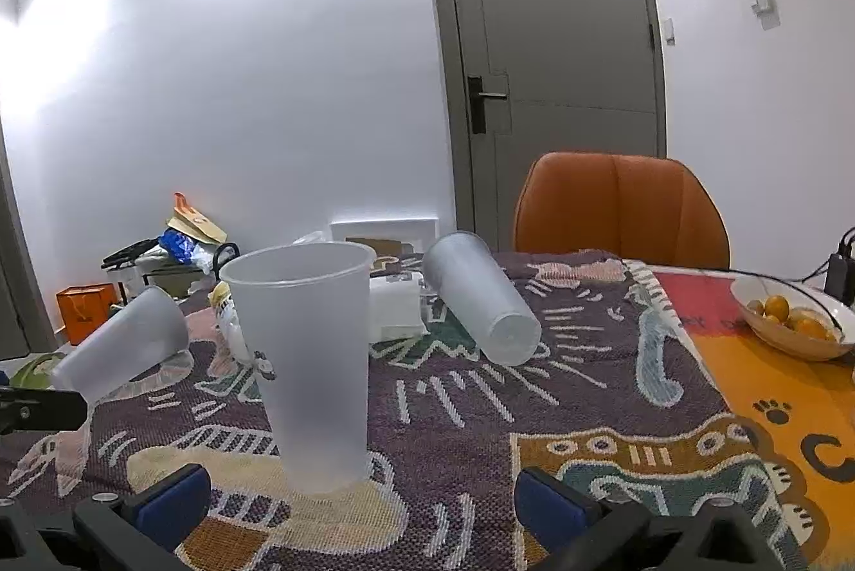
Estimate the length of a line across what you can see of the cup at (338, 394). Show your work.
Physical size ≈ 15.6 cm
Edges: (292, 244), (364, 478)
Size in the image = √((364 - 292)² + (478 - 244)²) = 245 px
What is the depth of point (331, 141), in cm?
179.7
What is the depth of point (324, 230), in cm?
197.3
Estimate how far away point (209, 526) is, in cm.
28.3
